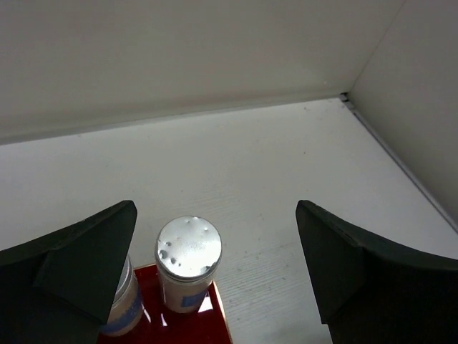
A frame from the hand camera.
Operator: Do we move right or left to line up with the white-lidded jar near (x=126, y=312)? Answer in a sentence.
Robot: The answer is left.
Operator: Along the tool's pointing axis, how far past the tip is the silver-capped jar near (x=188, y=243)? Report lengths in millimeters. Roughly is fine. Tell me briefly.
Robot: Still 26 millimetres.
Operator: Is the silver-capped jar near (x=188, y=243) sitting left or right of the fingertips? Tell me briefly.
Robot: Easy: left.
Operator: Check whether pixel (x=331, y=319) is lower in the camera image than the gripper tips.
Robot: Yes.
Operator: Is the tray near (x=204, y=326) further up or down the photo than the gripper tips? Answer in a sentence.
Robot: The tray near (x=204, y=326) is further down in the photo.
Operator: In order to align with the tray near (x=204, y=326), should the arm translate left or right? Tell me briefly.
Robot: Should be left.
